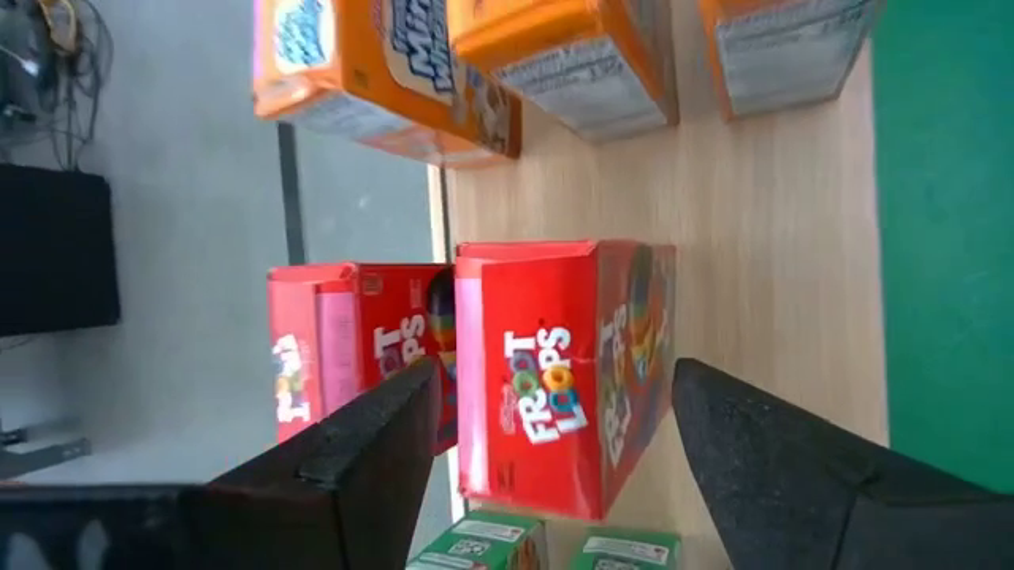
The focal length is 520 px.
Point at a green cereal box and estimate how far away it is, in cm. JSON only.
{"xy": [495, 540], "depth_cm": 24.1}
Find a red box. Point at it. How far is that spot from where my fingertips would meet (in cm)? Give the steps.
Where the fingertips would meet: at (559, 379), depth: about 11.0 cm
Red box: at (564, 301), depth: about 12.4 cm
Forward = object depth - fingertip depth = 12.4 - 11.0 = 1.4 cm
Right of the fingertips: about 0.3 cm
Down from the fingertips: about -1.6 cm
Total distance = sqrt(forward^2 + right^2 + down^2) = sqrt(1.4^2 + 0.3^2 + (-1.6)^2) = 2.1 cm
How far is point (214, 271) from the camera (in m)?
1.703
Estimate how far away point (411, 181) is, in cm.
132.6
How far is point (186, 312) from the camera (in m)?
1.784
